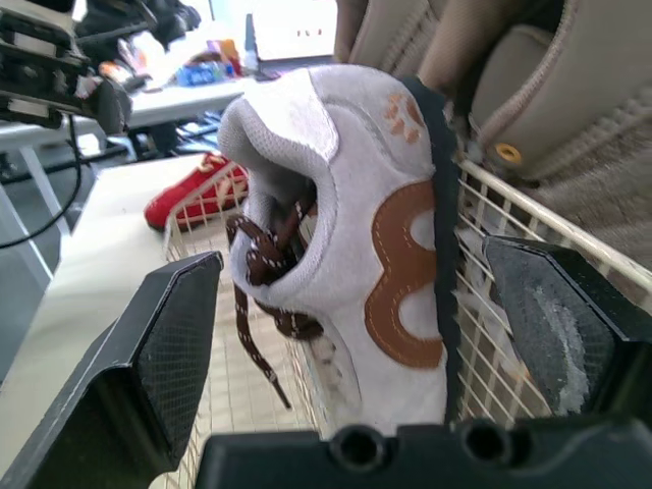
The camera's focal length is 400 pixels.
If I'm looking through this camera, how far away is pixel <413, 387>? No need to be exact. Say it as you would aloud.
fourteen centimetres
If I'm looking through this camera, how far away is pixel <99, 108>? No need to be exact. Say it as you would aloud.
twenty-four centimetres
If I'm looking through this camera, how far away is pixel <375, 240>? No need to be exact. Say it as you would aloud.
thirteen centimetres
If I'm looking through this camera, how far away is pixel <371, 152>? No need to be exact. Say it as you would aloud.
twelve centimetres
If I'm looking through this camera, how far away is pixel <21, 389>? No need to be exact. Say it as you would aloud.
thirty centimetres
If I'm looking through this camera, how far away is pixel <150, 293>? No need to be exact. Say it as you would aloud.
seven centimetres
Depth estimate for pixel <547, 218>, please. No need to be exact. Say it as you would aloud.
eleven centimetres
What is the true 3D distance from pixel <547, 218> to pixel <375, 240>? No need to be exact. Say it as you would aloud.
five centimetres
